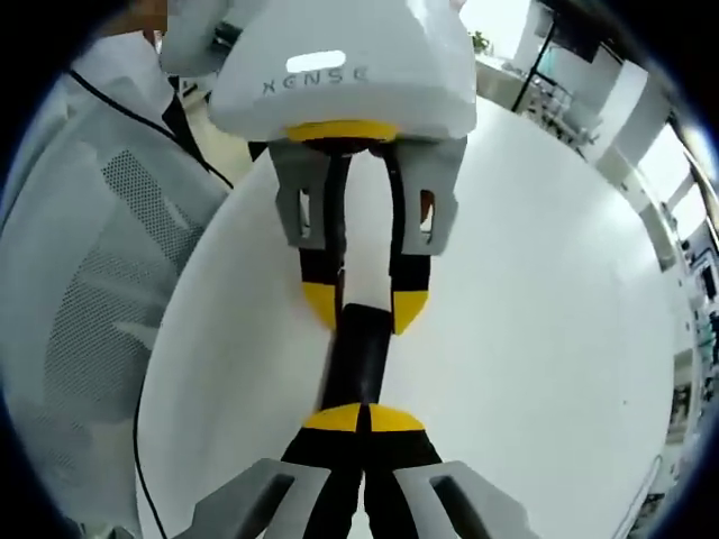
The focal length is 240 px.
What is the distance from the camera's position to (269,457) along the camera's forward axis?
136mm

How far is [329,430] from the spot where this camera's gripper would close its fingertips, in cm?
5.5

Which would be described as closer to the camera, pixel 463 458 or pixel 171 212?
pixel 463 458

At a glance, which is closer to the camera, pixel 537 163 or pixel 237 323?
pixel 237 323

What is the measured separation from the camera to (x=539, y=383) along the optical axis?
16.6 centimetres

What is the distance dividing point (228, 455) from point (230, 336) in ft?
0.330

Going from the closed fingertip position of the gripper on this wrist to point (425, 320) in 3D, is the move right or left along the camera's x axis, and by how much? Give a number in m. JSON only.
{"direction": "right", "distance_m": 0.040}

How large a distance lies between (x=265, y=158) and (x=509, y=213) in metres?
0.314

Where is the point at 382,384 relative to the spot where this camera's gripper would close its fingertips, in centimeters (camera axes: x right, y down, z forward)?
(0.5, 1.5, 3.7)

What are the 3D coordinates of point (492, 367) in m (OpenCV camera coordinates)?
(0.112, 0.067, 0.172)

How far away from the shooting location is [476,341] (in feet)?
0.591

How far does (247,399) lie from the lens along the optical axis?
0.152 m

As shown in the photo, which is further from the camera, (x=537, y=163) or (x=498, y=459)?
(x=537, y=163)

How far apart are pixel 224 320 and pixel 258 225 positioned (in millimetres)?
98

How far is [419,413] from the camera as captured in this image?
6.18 inches

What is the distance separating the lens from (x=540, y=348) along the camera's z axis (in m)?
0.180

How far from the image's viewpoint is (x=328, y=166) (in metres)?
0.097

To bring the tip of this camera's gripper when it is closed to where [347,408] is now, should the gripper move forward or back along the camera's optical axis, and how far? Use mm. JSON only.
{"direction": "back", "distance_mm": 32}

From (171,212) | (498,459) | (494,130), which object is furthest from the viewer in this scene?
(494,130)

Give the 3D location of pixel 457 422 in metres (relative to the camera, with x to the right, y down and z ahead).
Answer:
(0.076, 0.105, 0.154)

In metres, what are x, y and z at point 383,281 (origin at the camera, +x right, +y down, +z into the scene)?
(0.019, -0.006, 0.196)

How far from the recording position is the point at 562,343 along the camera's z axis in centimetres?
18.2

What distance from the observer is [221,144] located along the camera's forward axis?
4.128 ft

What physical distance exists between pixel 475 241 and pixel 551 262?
11.5 cm

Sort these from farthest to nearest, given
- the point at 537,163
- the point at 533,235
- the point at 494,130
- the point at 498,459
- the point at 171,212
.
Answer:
the point at 494,130 → the point at 537,163 → the point at 533,235 → the point at 171,212 → the point at 498,459

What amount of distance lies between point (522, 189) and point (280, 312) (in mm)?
354

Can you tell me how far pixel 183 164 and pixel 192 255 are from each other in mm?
99
